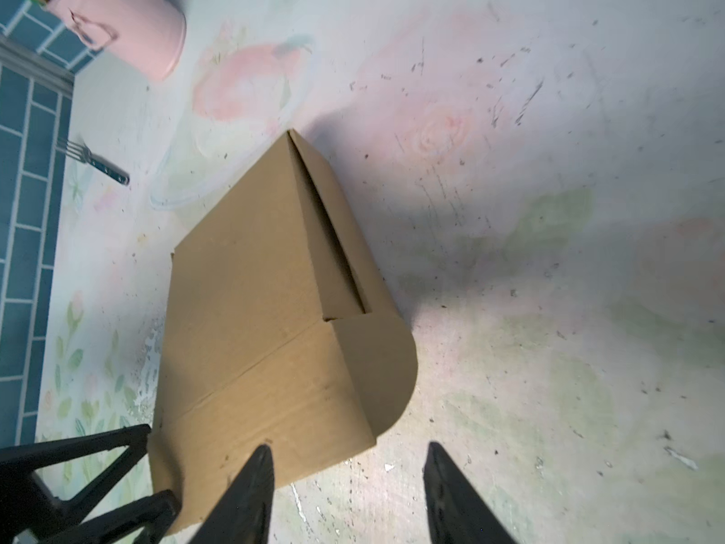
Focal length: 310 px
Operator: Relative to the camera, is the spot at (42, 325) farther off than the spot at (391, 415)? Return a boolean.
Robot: True
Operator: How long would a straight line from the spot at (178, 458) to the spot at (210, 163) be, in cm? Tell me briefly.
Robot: Roughly 29 centimetres in a straight line.
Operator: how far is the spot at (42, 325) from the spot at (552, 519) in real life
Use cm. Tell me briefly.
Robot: ~80 centimetres
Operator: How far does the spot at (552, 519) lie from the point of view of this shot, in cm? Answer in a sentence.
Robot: It's 17 centimetres away.
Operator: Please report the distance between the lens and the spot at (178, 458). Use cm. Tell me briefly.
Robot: 16 centimetres, roughly.
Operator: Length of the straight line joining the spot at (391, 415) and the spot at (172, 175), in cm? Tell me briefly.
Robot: About 40 centimetres, straight-line.
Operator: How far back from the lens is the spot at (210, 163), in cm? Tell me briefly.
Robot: Roughly 35 centimetres from the viewpoint.
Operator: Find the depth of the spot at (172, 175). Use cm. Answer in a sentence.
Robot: It's about 38 centimetres away.
